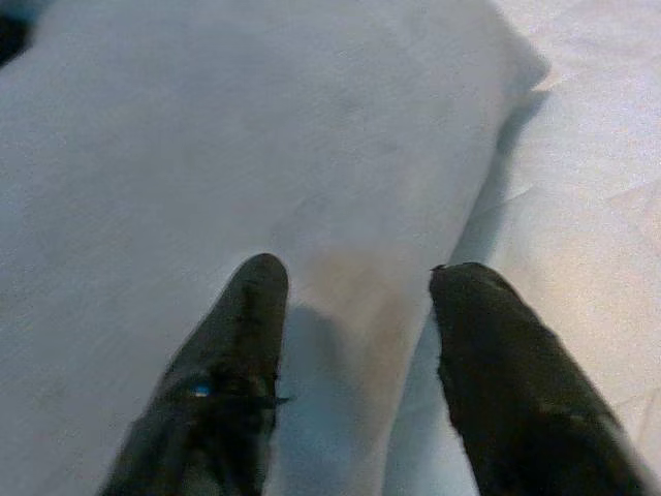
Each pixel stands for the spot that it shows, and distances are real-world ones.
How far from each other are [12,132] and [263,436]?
115 mm

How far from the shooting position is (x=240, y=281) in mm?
88

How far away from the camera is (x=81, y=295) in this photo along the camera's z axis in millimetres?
111

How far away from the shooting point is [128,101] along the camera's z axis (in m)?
0.137

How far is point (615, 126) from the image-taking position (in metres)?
0.238

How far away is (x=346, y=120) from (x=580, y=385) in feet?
0.407

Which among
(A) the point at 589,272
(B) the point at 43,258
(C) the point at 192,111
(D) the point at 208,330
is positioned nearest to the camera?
(D) the point at 208,330

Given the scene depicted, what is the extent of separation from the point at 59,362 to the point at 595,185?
241mm

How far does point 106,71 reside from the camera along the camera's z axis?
0.466 ft

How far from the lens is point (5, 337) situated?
0.104 metres

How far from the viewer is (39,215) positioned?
0.117 meters

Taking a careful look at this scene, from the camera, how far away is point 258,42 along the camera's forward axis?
0.508 ft

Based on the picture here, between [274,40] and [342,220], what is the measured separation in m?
0.074

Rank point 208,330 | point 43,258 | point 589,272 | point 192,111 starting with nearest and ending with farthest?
1. point 208,330
2. point 43,258
3. point 192,111
4. point 589,272

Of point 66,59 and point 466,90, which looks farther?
point 466,90

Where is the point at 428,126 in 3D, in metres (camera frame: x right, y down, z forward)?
(0.040, -0.049, 0.172)

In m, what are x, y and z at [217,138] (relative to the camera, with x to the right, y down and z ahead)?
(-0.038, -0.036, 0.140)

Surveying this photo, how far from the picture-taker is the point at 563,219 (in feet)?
0.686

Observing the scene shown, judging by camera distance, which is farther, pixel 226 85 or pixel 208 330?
pixel 226 85

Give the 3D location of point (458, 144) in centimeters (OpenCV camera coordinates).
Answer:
(5.5, -4.4, 18.1)

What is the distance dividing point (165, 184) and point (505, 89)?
18.7 cm

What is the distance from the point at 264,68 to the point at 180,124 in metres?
0.040

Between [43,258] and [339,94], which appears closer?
[43,258]
